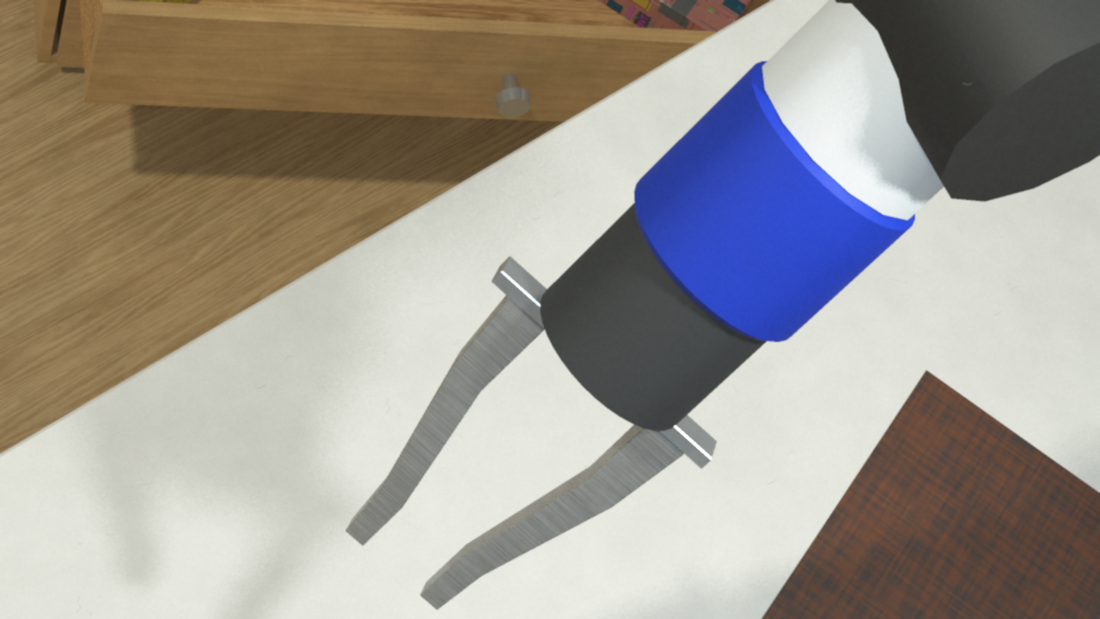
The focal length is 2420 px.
Give me the range from the camera to the spot at column 663, row 477. [centimetres] Leave out the unit.
Answer: 109.1
I'd like to know which is nearer the camera: the spot at column 361, row 526 or the spot at column 950, row 1.
Answer: spot at column 950, row 1
In this picture, how far from the camera is the spot at column 418, row 107 (centimetres)? Leave out the unit.
Answer: 182.3
